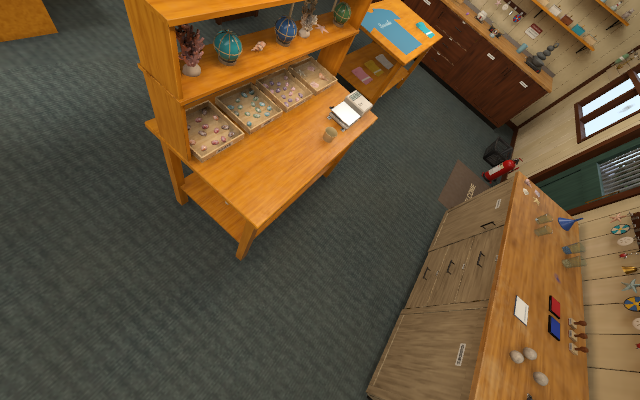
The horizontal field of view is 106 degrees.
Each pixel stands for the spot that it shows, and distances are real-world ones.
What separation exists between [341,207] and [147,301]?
161.4 cm

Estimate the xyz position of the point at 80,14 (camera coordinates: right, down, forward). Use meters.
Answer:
(-2.193, -1.699, 2.212)

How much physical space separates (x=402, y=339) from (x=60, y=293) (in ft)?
6.926

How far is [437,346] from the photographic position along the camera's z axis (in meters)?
1.408

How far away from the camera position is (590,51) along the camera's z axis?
353.4cm

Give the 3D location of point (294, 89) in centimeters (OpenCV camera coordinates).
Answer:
(-16.4, -71.2, 155.7)

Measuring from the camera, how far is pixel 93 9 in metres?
2.290

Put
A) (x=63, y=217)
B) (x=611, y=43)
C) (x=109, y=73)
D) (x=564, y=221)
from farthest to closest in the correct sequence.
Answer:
(x=611, y=43), (x=109, y=73), (x=564, y=221), (x=63, y=217)

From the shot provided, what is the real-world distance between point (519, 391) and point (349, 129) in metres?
1.608

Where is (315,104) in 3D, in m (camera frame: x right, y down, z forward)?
(-0.030, -0.632, 1.598)

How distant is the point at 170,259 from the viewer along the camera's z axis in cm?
161.4

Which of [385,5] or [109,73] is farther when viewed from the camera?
[385,5]

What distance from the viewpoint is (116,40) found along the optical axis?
2230mm

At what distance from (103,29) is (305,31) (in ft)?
7.509

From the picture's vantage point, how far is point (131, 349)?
4.436ft

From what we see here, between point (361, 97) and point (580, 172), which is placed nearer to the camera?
point (361, 97)

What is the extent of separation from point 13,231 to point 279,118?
166.3cm

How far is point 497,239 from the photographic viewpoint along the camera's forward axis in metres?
1.670

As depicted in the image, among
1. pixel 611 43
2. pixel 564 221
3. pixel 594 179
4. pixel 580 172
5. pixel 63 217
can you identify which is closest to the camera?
pixel 63 217

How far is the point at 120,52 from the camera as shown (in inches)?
86.14

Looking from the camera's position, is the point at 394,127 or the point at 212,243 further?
the point at 394,127

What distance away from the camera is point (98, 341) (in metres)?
1.319

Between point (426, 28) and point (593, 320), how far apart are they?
10.697 feet
